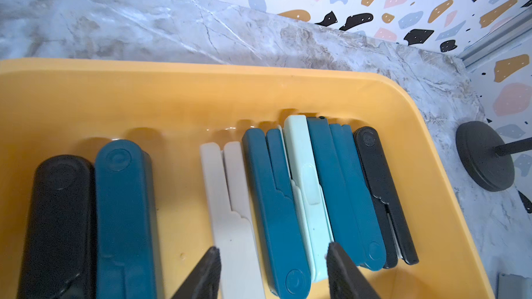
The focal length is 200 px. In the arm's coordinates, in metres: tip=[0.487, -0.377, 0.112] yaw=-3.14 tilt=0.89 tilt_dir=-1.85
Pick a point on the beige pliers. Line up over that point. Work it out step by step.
Beige pliers: at (233, 220)
Going straight down, the gripper lands at: (245, 245)
Offset right in the picture ≈ -0.010 m
Offset up in the picture ≈ 0.016 m
Picture right, in the arm's axes = (cos(yaw), sin(yaw)) = (cos(-3.14), sin(-3.14)) = (-1.000, -0.002)
Picture up, in the arm's axes = (-sin(yaw), cos(yaw)) = (0.002, -1.000)
Move = offset right × picture right + offset up × picture up = -0.010 × (-1.000, -0.002) + 0.016 × (0.002, -1.000) = (0.010, -0.016) m
Target = tip + move = (0.487, -0.377) + (0.010, -0.016) = (0.497, -0.393) m
Distance to move = √(0.010² + (-0.016)²) = 0.019 m
Lined up already (within 0.02 m)? 0.019 < 0.02, so yes
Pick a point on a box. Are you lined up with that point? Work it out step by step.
Box: at (175, 67)
Going straight down, the gripper lands at: (245, 245)
Offset right in the picture ≈ -0.061 m
Offset up in the picture ≈ 0.102 m
Picture right, in the arm's axes = (cos(yaw), sin(yaw)) = (cos(-3.14), sin(-3.14)) = (-1.000, -0.002)
Picture up, in the arm's axes = (-sin(yaw), cos(yaw)) = (0.002, -1.000)
Move = offset right × picture right + offset up × picture up = -0.061 × (-1.000, -0.002) + 0.102 × (0.002, -1.000) = (0.061, -0.102) m
Target = tip + move = (0.487, -0.377) + (0.061, -0.102) = (0.548, -0.479) m
Distance to move = √(0.061² + (-0.102)²) = 0.119 m
Lined up (within 0.02 m)? 0.119 ≥ 0.02, so no
